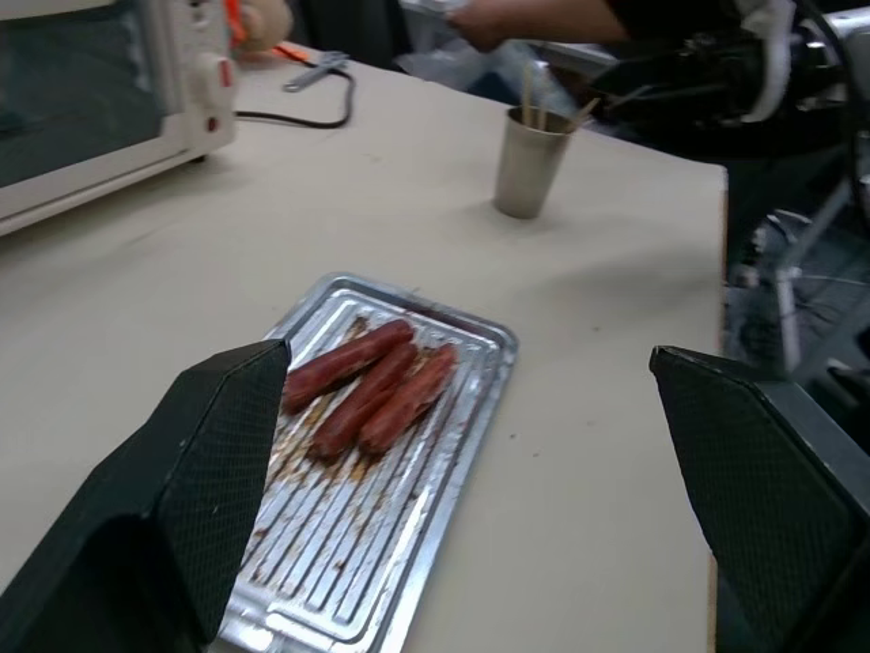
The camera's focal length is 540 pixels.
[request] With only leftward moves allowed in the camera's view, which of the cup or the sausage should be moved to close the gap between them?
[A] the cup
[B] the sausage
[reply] [A]
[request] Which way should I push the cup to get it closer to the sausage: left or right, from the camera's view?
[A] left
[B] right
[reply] [A]
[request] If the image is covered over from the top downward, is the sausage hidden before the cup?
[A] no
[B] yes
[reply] [A]
